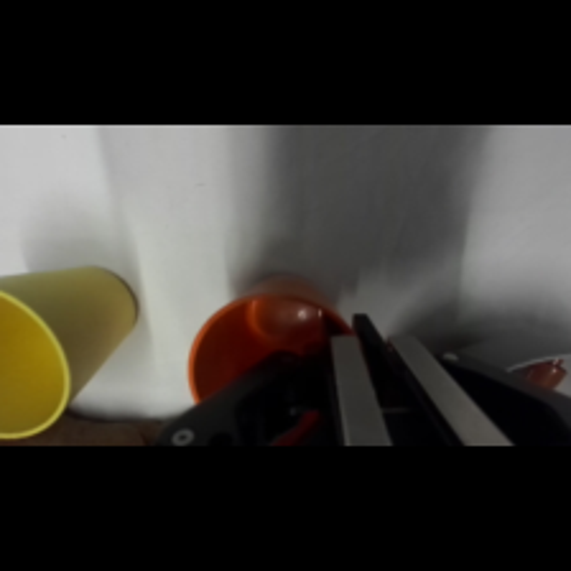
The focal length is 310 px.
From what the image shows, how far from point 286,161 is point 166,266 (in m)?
0.100

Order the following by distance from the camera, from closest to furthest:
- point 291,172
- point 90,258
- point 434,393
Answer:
1. point 434,393
2. point 291,172
3. point 90,258

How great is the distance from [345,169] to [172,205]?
0.351 ft

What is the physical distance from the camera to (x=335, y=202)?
185mm

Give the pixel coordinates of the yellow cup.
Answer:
(52, 358)

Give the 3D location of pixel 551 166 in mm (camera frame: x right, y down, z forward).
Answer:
(150, -69, 174)

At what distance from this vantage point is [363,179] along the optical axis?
0.181m

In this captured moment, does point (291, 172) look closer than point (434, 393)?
No

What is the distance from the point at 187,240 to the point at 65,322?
8.1cm

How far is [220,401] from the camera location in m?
0.091

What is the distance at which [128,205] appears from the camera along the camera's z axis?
19.2cm

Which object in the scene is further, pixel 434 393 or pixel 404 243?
pixel 404 243

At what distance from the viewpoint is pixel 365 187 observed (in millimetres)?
181

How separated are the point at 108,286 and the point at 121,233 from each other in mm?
35

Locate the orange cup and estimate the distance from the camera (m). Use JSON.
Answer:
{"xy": [261, 342], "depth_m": 0.199}

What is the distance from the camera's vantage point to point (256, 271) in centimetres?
19.8

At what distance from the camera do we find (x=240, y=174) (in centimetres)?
18.3

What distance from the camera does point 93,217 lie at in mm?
195

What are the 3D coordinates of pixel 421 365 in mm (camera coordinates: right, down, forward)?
(43, 24, 97)
